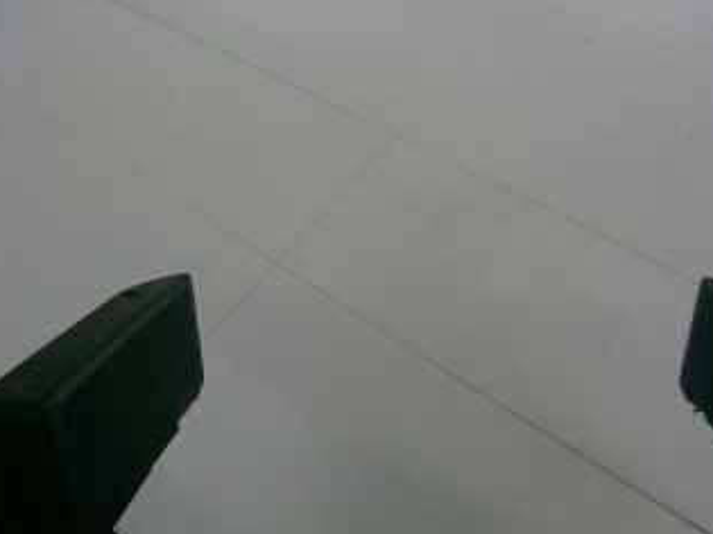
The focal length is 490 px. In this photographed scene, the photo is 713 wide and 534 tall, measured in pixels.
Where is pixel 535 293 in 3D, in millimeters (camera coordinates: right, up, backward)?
(75, -11, -202)

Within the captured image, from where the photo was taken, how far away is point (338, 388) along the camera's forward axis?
189 mm

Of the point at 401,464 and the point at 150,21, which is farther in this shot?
the point at 150,21

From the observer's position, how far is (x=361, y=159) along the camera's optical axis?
246mm

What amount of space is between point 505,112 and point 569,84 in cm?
4.3

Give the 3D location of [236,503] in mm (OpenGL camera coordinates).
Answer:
(-41, -81, -171)

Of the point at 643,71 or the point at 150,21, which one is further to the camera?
the point at 150,21

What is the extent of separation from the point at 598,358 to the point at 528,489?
58 millimetres

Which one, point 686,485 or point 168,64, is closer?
point 686,485

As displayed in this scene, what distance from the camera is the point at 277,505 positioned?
17.0 centimetres

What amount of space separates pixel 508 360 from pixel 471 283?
36 millimetres

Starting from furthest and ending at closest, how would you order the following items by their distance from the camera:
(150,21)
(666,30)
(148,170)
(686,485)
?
(150,21)
(666,30)
(148,170)
(686,485)

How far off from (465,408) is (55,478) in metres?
0.147

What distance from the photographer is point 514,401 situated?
0.591ft

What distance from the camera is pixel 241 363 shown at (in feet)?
0.645

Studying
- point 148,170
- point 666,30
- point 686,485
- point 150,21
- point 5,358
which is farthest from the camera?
point 150,21

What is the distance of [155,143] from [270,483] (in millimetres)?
180

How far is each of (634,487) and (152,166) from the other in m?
0.251

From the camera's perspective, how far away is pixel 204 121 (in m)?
0.267

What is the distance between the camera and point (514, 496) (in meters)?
0.164

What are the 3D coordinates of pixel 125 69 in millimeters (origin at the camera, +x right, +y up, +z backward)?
(-133, 115, -294)

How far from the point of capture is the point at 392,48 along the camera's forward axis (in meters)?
0.288

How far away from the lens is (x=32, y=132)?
27.1 centimetres
